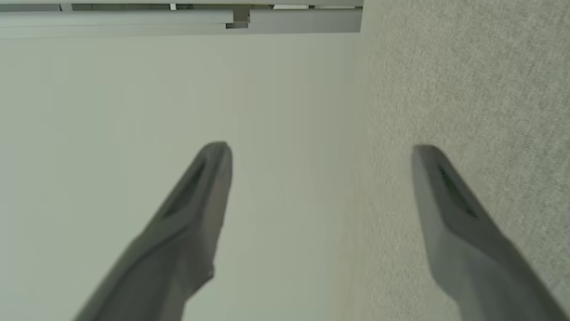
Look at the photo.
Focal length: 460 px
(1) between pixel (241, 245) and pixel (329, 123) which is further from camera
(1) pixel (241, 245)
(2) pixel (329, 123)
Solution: (1) pixel (241, 245)
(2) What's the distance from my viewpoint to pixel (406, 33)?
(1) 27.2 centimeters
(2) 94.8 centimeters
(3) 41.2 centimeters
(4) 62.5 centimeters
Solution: (1) 27.2 centimeters
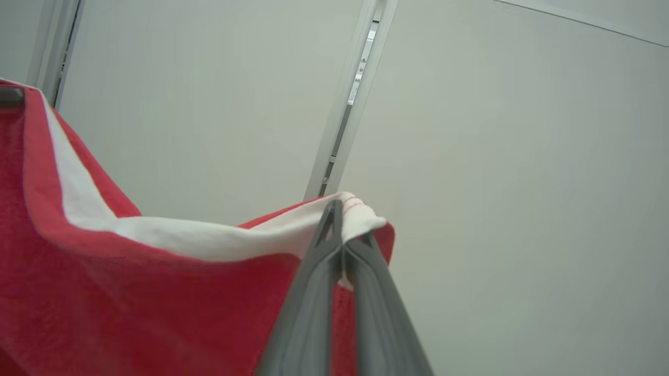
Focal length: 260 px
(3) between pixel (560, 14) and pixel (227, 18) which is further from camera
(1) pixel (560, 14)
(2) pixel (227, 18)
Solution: (2) pixel (227, 18)
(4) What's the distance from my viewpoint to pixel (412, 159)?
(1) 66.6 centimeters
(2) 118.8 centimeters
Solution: (1) 66.6 centimeters
